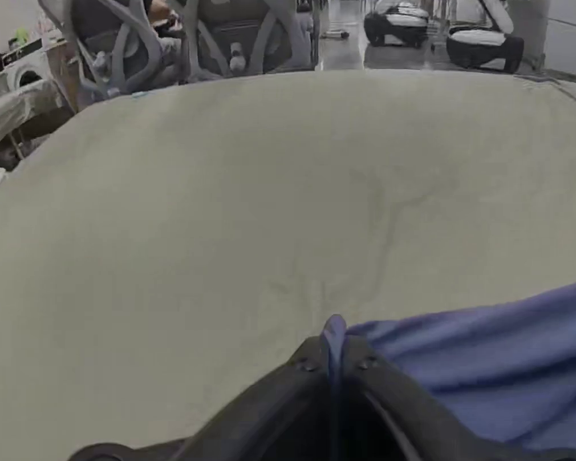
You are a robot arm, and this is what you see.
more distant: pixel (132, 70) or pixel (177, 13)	pixel (132, 70)
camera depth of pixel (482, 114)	55.4cm
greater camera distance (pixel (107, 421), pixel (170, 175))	pixel (170, 175)
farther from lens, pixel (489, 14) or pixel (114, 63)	pixel (489, 14)
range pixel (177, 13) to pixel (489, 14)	268.6cm
